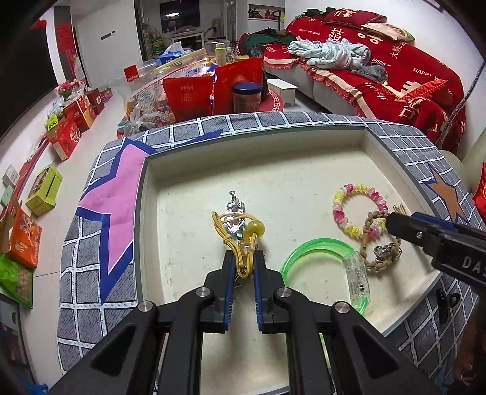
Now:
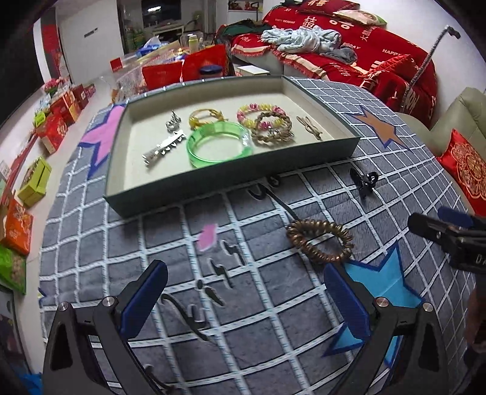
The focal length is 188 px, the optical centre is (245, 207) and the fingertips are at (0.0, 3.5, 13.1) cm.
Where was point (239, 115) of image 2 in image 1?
[338, 214]
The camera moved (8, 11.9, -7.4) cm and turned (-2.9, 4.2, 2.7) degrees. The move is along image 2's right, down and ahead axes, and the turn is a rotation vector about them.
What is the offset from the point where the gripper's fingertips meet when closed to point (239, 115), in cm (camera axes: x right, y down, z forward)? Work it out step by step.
Match in image 1: (338, 214)
Lens distortion: too large to triangulate
Depth: about 23.3 cm
Right of the camera: about -0.7 cm
Down from the camera: about -12.5 cm
Offset = (right, down, depth) - fingertips = (-0.7, -12.5, 23.3) - (0.0, 3.5, 13.1) = (-0.7, -16.0, 10.2) cm
Is that point where the fingertips would close? no
